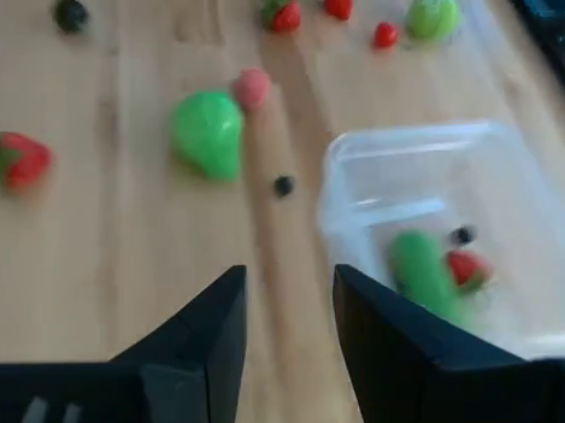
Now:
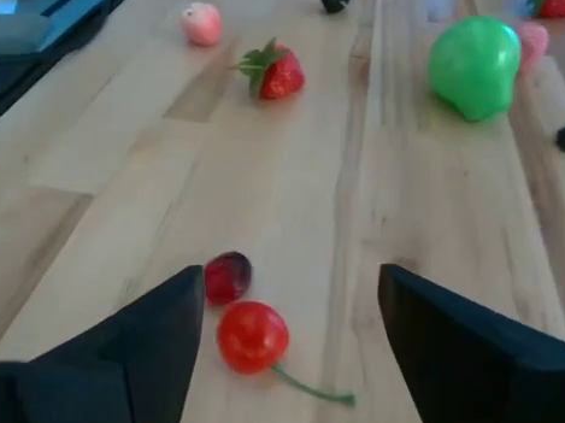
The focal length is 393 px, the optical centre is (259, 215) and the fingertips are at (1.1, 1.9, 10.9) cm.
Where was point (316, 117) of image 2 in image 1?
[72, 192]
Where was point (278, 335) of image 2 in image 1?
out of view
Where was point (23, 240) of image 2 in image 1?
out of view
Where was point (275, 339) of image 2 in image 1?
out of view
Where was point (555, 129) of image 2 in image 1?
[273, 179]
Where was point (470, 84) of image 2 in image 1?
[206, 152]
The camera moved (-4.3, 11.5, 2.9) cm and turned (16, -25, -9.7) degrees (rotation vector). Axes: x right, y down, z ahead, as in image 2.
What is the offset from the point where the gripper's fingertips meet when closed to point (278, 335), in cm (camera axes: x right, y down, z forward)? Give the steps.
Same point in image 1: out of view, so can't triangulate
Estimated depth ≈ 13.9 cm
Right of the camera = (x - centre x) × depth / focal length = (278 - 259) × 13.9 / 393 = 0.7 cm
Down from the camera = (y - centre y) × depth / focal length = (335 - 215) × 13.9 / 393 = 4.2 cm
Offset = (right, down, depth) - fingertips = (0.7, 4.2, 13.9) - (1.1, 1.9, 10.9) = (-0.4, 2.3, 3.0) cm
Between the fingers? no
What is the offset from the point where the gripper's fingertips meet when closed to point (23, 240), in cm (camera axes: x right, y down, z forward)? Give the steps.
Same point in image 1: out of view, so can't triangulate
Estimated depth ≈ 18.7 cm
Right of the camera = (x - centre x) × depth / focal length = (23 - 259) × 18.7 / 393 = -11.2 cm
Down from the camera = (y - centre y) × depth / focal length = (240 - 215) × 18.7 / 393 = 1.2 cm
Offset = (right, down, depth) - fingertips = (-11.2, 1.2, 18.7) - (1.1, 1.9, 10.9) = (-12.3, -0.7, 7.8) cm
Between the fingers? no
